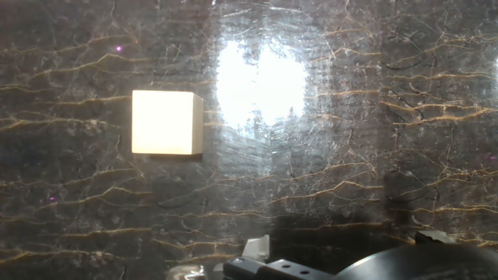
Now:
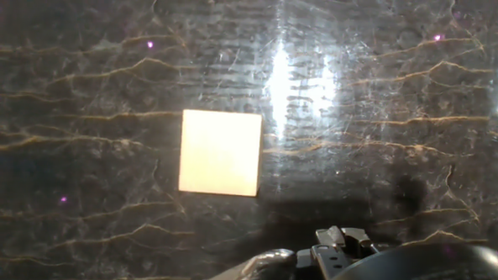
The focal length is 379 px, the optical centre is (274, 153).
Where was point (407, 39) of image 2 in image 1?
[313, 31]
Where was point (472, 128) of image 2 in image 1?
[366, 99]
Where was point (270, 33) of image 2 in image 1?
[205, 30]
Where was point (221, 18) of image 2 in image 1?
[165, 20]
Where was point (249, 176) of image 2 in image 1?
[185, 139]
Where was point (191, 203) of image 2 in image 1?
[148, 169]
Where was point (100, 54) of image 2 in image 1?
[71, 52]
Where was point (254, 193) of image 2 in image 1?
[190, 153]
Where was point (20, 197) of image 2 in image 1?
[11, 169]
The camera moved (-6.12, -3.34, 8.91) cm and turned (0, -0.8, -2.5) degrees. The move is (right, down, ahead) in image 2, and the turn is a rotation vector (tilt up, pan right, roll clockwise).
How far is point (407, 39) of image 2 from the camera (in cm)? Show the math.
In image 1: (313, 31)
Lens distortion: small
Without the rotation = (313, 31) rotated by (0, 0.8, 2.5) degrees = (324, 33)
Parallax in x = 324 - 407 = -83 px
Pixels from centre = 324 - 274 = 50 px
Depth = (focal length * move right - pixels from centre * move ahead) / parallax = (379 * (-6.12) - 50 * 8.91) / (-83) = (-2319.48 - 445.5) / (-83) = -2764.98 / (-83) = 33.3 cm
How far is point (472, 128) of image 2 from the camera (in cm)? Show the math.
In image 1: (366, 99)
Lens distortion: small
Without the rotation = (366, 99) rotated by (0, 0.8, 2.5) degrees = (374, 103)
Parallax in x = 374 - 472 = -98 px
Pixels from centre = 374 - 274 = 100 px
Depth = (focal length * move right - pixels from centre * move ahead) / parallax = (379 * (-6.12) - 100 * 8.91) / (-98) = (-2319.48 - 891) / (-98) = -3210.48 / (-98) = 32.8 cm
